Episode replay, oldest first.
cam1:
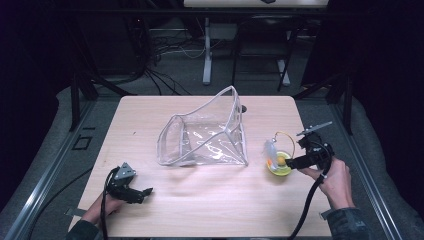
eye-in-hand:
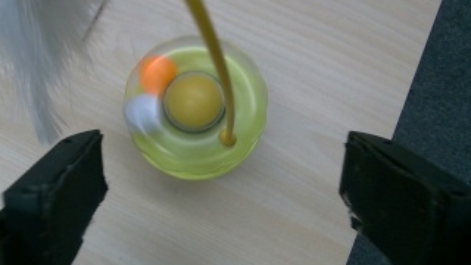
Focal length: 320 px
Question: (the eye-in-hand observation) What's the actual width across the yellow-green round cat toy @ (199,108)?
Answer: 8.3 centimetres

